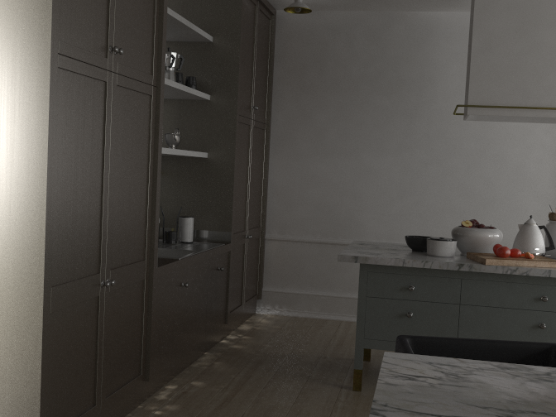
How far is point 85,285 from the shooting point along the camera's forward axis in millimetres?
2777

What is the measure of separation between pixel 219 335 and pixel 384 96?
2207 mm

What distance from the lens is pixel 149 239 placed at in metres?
3.40

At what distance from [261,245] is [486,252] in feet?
7.29

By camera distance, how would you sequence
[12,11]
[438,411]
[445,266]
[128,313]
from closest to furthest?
[438,411] < [12,11] < [128,313] < [445,266]

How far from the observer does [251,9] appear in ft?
16.6

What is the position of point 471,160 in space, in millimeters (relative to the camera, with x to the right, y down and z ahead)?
(1442, -361, 5469)

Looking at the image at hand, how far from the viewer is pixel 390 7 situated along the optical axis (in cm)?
543

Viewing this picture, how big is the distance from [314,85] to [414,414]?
423cm

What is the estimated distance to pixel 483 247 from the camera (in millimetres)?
3898

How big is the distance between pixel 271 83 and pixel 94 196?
3084 mm

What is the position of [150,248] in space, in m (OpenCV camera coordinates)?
(-0.59, 0.19, 3.41)

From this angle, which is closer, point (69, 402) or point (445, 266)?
point (69, 402)

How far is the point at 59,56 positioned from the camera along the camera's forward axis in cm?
249

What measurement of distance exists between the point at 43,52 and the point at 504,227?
396 centimetres

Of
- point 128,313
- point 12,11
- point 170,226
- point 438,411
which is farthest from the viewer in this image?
point 170,226

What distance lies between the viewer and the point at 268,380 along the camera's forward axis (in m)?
3.96

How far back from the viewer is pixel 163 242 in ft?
14.8

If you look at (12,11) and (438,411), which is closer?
(438,411)

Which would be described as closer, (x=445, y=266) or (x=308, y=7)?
(x=445, y=266)

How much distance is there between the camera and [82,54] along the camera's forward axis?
8.69 ft

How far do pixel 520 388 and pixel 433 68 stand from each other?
3891 mm

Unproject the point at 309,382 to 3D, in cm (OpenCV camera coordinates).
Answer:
(17, 94, 395)
